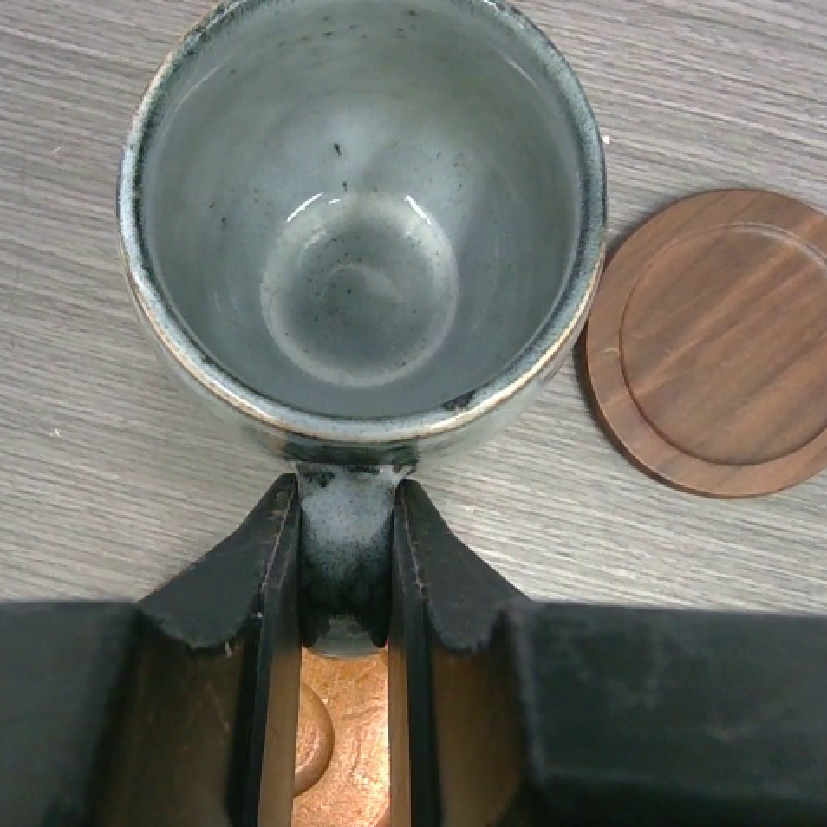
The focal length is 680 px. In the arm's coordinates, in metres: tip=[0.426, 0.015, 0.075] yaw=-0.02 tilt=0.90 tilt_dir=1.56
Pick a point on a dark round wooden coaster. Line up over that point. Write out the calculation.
Dark round wooden coaster: pixel (737, 340)
Spot straight below the gripper: (339, 490)
Gap right in the image ~ 0.114 m
Gap up in the image ~ 0.040 m
Image right, in the arm's axes = (cos(yaw), sin(yaw)) = (cos(-0.02), sin(-0.02)) = (1.000, -0.020)
Image up, in the arm's axes = (-sin(yaw), cos(yaw)) = (0.020, 1.000)
Move = gap right * image right + gap up * image up = 0.114 * (1.000, -0.020) + 0.040 * (0.020, 1.000) = (0.115, 0.038) m
Goal = tip + move = (0.426, 0.015) + (0.115, 0.038) = (0.541, 0.053) m
Distance to move = sqrt(0.115**2 + 0.038**2) = 0.121 m
Lined up before the move (within 0.02 m)? 0.121 >= 0.02, so no
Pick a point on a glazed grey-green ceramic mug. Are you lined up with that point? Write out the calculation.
Glazed grey-green ceramic mug: pixel (363, 175)
Spot straight below the gripper: (339, 490)
Gap right in the image ~ 0.004 m
Gap up in the image ~ 0.065 m
Image right, in the arm's axes = (cos(yaw), sin(yaw)) = (cos(-0.02), sin(-0.02)) = (1.000, -0.020)
Image up, in the arm's axes = (-sin(yaw), cos(yaw)) = (0.020, 1.000)
Move = gap right * image right + gap up * image up = 0.004 * (1.000, -0.020) + 0.065 * (0.020, 1.000) = (0.005, 0.065) m
Goal = tip + move = (0.426, 0.015) + (0.005, 0.065) = (0.431, 0.080) m
Distance to move = sqrt(0.005**2 + 0.065**2) = 0.065 m
Lined up (within 0.02 m)? 0.065 >= 0.02, so no
